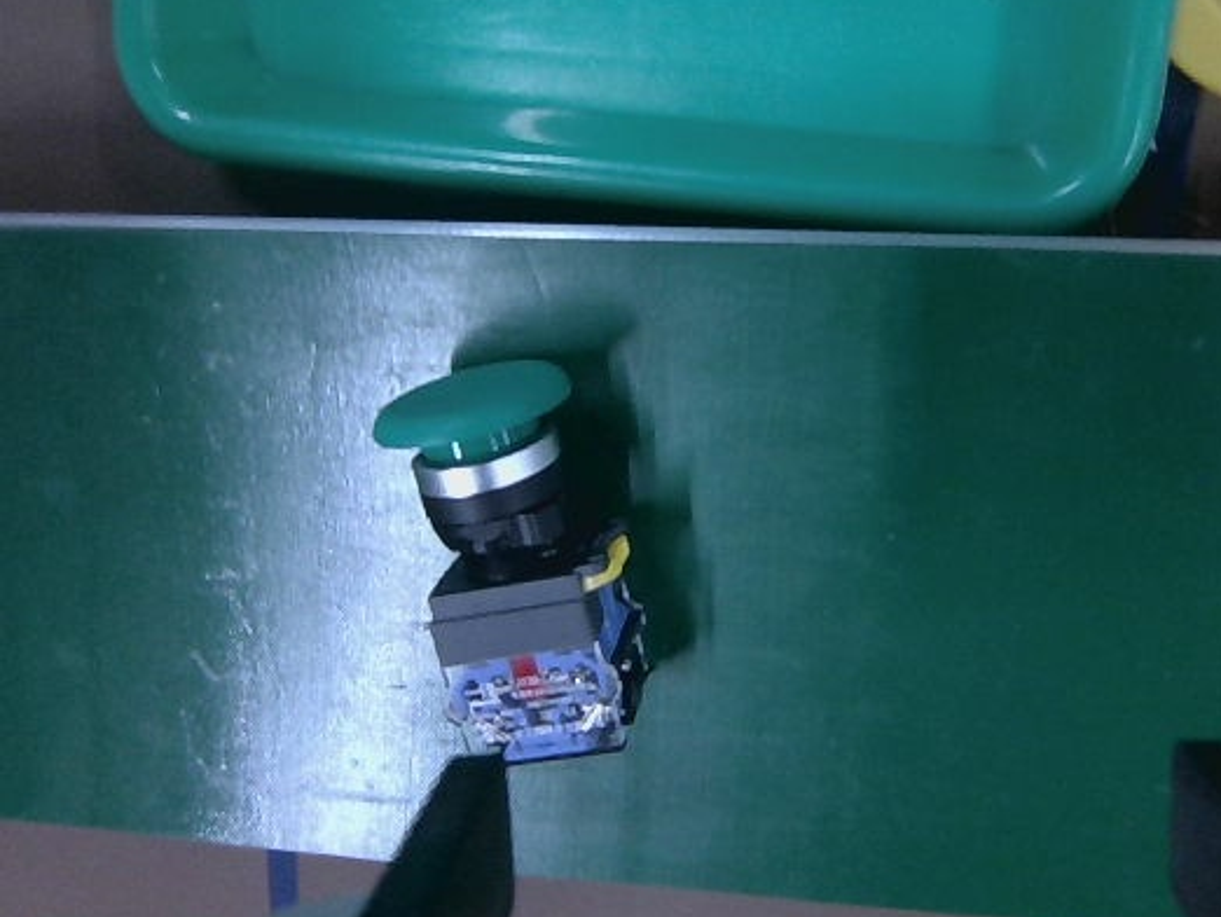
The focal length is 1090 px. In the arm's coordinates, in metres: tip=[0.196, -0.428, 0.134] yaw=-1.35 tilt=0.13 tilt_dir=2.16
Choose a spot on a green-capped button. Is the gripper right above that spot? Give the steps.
Green-capped button: at (476, 415)
Where the gripper would land: (851, 600)
Gap right in the picture ≈ -0.068 m
Gap up in the picture ≈ 0.046 m
Picture right, in the arm's axes = (cos(yaw), sin(yaw)) = (cos(-1.35), sin(-1.35)) = (0.219, -0.976)
Picture up, in the arm's axes = (-sin(yaw), cos(yaw)) = (0.976, 0.219)
Move = gap right × picture right + gap up × picture up = -0.068 × (0.219, -0.976) + 0.046 × (0.976, 0.219) = (0.030, 0.076) m
Target = tip + move = (0.196, -0.428) + (0.030, 0.076) = (0.226, -0.352) m
Distance to move = √(0.030² + 0.076²) = 0.082 m
Lined up (within 0.02 m)? 0.082 ≥ 0.02, so no
